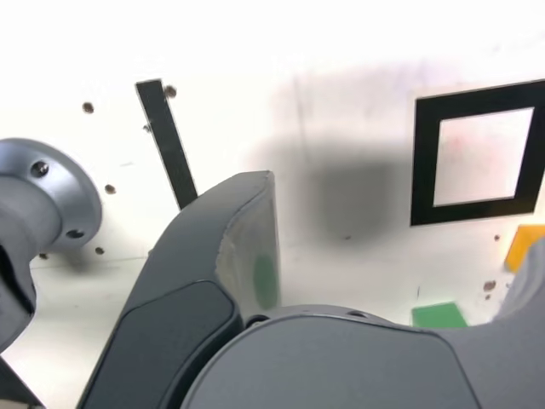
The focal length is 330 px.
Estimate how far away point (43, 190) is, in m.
0.26
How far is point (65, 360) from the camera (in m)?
0.40
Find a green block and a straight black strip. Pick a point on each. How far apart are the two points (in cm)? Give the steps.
Green block: pixel (439, 315), depth ≈ 31.6 cm
Straight black strip: pixel (154, 101), depth ≈ 23.7 cm
Gap in the image plane ≈ 30.4 cm
Depth gap = 31.6 - 23.7 = 7.9 cm
Distance = sqrt(gap in the image plane^2 + depth gap^2) = sqrt(30.4^2 + 7.9^2) = 31.4 cm
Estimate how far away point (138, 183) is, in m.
0.27
